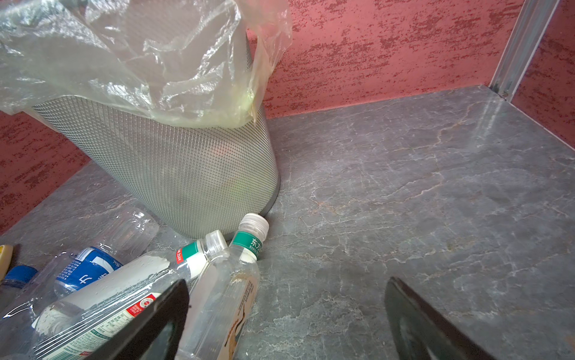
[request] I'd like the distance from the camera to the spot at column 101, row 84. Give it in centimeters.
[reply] 14.2
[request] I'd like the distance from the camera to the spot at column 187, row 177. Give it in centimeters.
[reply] 23.5
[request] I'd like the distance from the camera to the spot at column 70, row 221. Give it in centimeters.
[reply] 45.2
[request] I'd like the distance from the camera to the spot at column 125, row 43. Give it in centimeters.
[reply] 13.1
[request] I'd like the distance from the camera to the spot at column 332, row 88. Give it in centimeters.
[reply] 52.2
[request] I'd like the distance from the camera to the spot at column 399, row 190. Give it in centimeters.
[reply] 30.9
